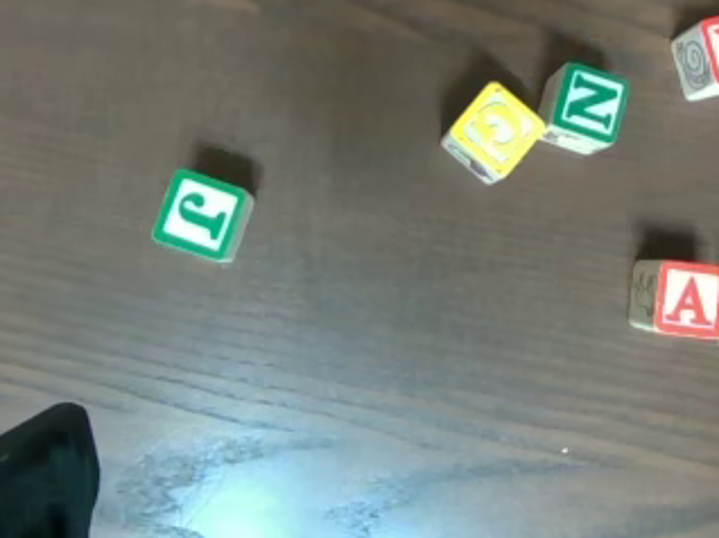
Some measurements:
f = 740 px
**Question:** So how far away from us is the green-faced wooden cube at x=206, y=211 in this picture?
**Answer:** 29 centimeters

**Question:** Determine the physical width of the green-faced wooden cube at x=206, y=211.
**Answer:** 3 centimeters

